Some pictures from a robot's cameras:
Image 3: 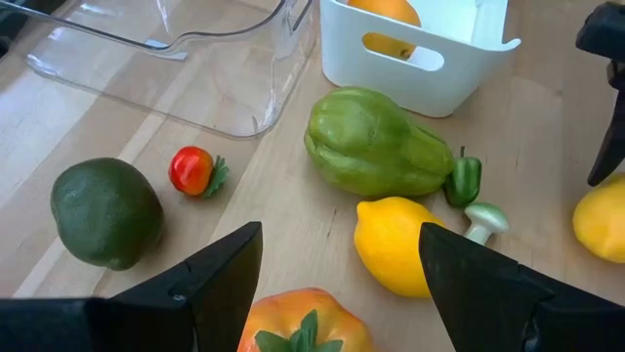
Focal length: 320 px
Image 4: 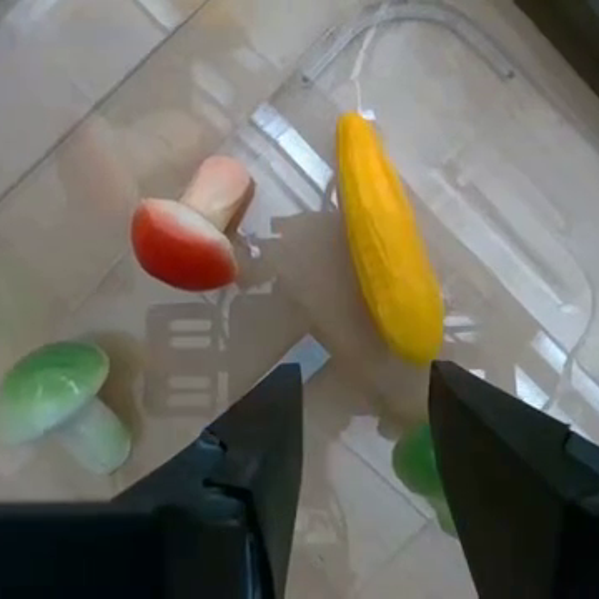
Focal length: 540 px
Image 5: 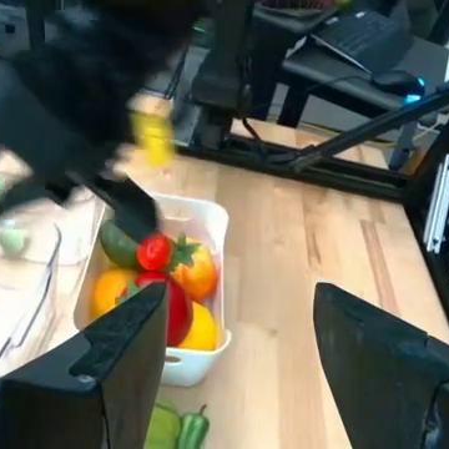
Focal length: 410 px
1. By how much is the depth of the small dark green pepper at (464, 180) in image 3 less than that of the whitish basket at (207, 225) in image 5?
26.5 centimetres
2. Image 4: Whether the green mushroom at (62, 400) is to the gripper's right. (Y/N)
N
